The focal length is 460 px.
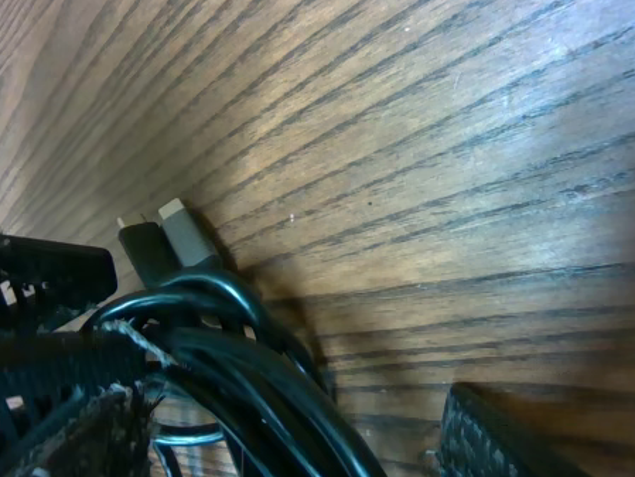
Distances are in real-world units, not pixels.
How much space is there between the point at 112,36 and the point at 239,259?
0.09 metres

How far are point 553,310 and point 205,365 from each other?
0.242ft

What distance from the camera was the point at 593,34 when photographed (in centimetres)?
7.5

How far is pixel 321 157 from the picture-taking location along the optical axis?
109 millimetres

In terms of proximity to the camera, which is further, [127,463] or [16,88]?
[16,88]

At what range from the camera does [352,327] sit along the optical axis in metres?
0.11

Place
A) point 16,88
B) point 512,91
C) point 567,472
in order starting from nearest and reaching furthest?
point 567,472
point 512,91
point 16,88

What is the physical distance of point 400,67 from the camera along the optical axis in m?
0.09

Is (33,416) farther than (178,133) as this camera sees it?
No

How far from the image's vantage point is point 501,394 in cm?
9.2

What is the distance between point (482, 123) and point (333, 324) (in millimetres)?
57

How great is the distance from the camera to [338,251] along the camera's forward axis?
0.11 m

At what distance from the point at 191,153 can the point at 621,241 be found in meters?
0.11

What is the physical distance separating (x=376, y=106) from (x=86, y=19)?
122mm

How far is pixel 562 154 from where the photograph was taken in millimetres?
80

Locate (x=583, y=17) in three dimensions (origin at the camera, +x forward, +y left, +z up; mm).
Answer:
(75, -43, 36)

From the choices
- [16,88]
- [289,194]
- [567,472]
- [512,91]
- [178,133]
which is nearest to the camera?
[567,472]

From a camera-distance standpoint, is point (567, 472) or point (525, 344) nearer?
point (567, 472)

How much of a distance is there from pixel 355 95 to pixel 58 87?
13.7 centimetres

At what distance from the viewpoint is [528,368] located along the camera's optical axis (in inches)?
3.47

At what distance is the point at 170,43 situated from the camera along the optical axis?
0.441 ft

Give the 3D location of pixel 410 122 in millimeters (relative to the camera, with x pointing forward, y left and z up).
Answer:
(95, -19, 24)

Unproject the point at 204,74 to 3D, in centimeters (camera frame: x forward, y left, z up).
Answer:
(12.8, 3.2, 4.6)
